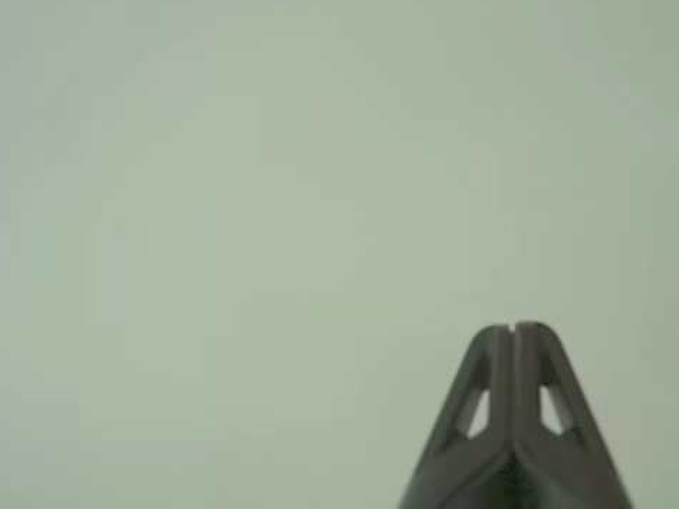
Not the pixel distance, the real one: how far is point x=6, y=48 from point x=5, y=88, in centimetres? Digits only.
3
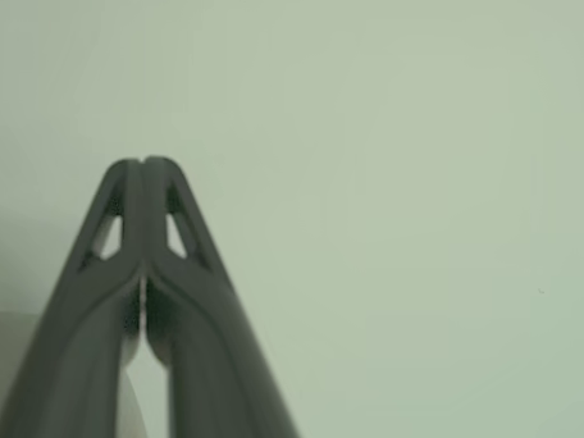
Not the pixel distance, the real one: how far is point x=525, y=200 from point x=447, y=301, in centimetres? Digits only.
10
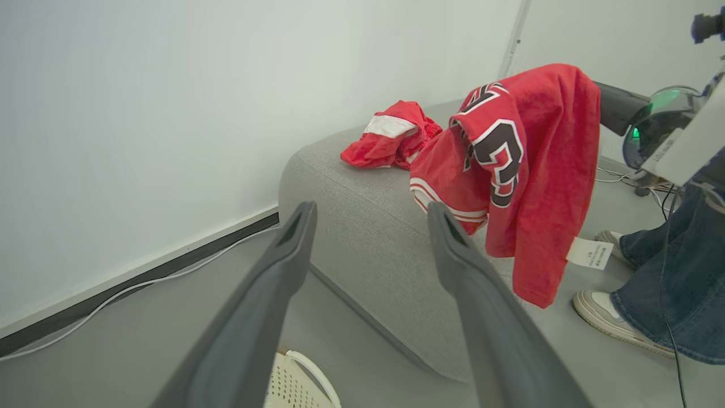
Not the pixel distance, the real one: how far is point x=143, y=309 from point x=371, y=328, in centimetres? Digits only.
45
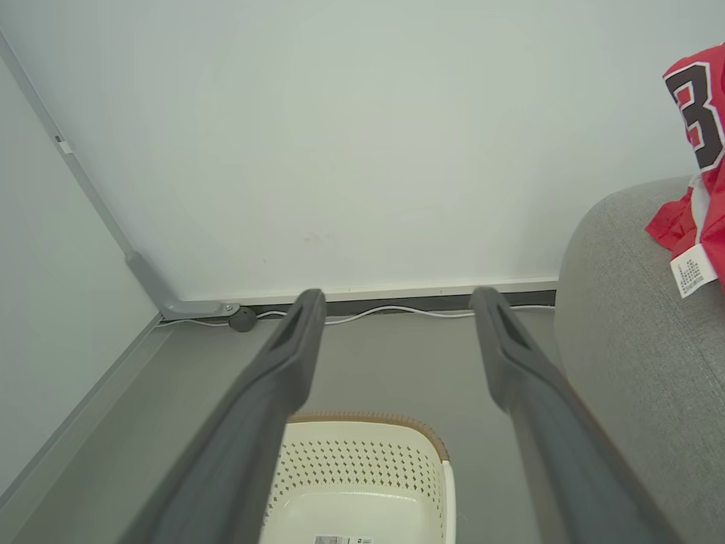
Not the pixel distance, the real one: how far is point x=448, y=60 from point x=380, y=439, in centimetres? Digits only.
50
